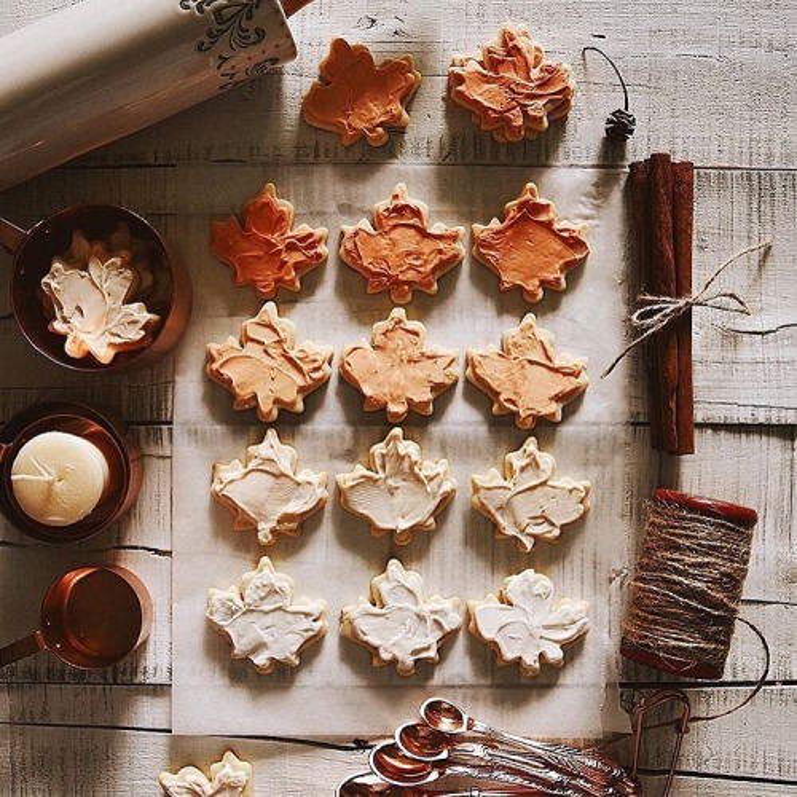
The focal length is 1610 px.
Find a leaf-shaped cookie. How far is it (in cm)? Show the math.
Location: (528, 622)
Edge pixels: (471, 617), (588, 627)
Apparent size = √((588 − 471)² + (627 − 617)²) = 117 px
True size ≈ 6.3 cm
Depth = focal length × true size ÷ apparent size = 1610 × 6.3 ÷ 117 = 86.7 cm
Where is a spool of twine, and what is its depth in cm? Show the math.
Location: (687, 584)
Edge pixels: (670, 671), (705, 499)
Apparent size = √((705 − 670)² + (671 − 499)²) = 176 px
True size ≈ 9.0 cm
Depth = focal length × true size ÷ apparent size = 1610 × 9.0 ÷ 176 = 82.3 cm
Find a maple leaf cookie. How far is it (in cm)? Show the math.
Location: (268, 365)
Edge pixels: (208, 359), (330, 372)
Apparent size = √((330 − 208)² + (372 − 359)²) = 123 px
True size ≈ 6.6 cm
Depth = focal length × true size ÷ apparent size = 1610 × 6.6 ÷ 123 = 86.4 cm
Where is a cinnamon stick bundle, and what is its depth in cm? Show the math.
Location: (665, 281)
Edge pixels: (659, 153), (675, 453)
Apparent size = √((675 − 659)² + (453 − 153)²) = 300 px
True size ≈ 15.9 cm
Depth = focal length × true size ÷ apparent size = 1610 × 15.9 ÷ 300 = 85.3 cm
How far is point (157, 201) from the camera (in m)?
0.88
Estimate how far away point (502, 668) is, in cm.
87.1
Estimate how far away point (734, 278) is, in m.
0.88
